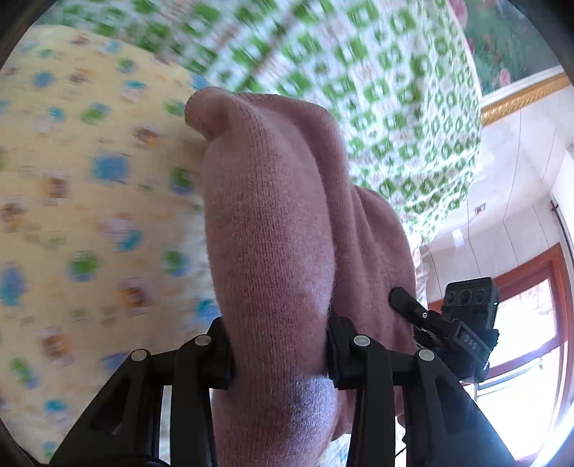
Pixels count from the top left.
is point [192, 355] closer than 6 inches to the camera
(yes/no)
Answer: Yes.
is point [94, 207] closer than 2 inches to the camera
(yes/no)
Answer: No.
is point [187, 350] closer than 1 inch to the camera
(yes/no)
Answer: No.
is point [363, 66] closer than 5 inches to the camera
(yes/no)
Answer: No.
is point [330, 93] closer than 4 inches to the camera
(yes/no)
Answer: No.
is point [211, 57] closer than 3 inches to the camera
(yes/no)
Answer: No.
